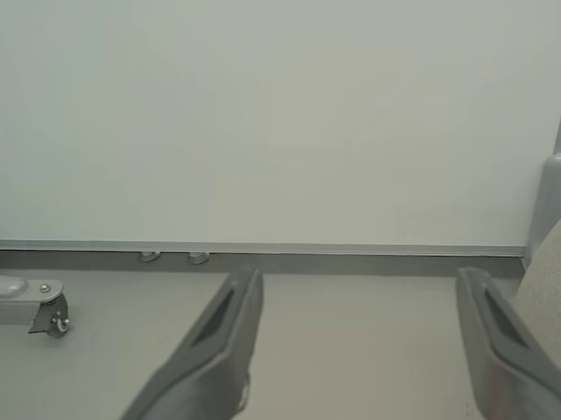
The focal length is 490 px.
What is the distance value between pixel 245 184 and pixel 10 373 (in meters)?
0.455

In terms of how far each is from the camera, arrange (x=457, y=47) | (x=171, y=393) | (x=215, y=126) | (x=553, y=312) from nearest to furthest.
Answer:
(x=171, y=393) → (x=553, y=312) → (x=457, y=47) → (x=215, y=126)

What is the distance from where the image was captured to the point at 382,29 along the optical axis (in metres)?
0.614

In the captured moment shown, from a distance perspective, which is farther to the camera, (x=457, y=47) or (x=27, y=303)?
(x=27, y=303)

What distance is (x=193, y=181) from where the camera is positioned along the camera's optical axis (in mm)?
773

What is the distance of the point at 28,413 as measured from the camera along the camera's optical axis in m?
0.669

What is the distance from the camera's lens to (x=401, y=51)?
621mm

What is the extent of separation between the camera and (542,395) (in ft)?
0.216

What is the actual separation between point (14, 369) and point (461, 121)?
2.461ft

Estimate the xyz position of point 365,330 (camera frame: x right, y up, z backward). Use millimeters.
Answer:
(132, -186, -720)

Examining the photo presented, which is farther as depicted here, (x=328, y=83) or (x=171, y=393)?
(x=328, y=83)

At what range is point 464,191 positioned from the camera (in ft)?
2.276

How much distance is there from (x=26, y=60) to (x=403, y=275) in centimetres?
65.0

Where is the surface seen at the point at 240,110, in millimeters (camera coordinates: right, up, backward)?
(-52, 137, -702)

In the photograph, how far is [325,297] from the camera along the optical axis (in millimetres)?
802

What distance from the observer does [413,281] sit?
2.654 feet

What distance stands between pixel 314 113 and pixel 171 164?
0.234 meters

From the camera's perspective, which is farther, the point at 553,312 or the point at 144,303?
the point at 144,303

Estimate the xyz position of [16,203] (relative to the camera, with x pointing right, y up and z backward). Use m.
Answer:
(-0.435, 0.008, -0.859)

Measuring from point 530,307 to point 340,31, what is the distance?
408mm

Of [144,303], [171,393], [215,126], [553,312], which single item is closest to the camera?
[171,393]

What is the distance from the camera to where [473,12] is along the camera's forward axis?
0.583 m

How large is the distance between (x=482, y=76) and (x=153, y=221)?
1.793 feet
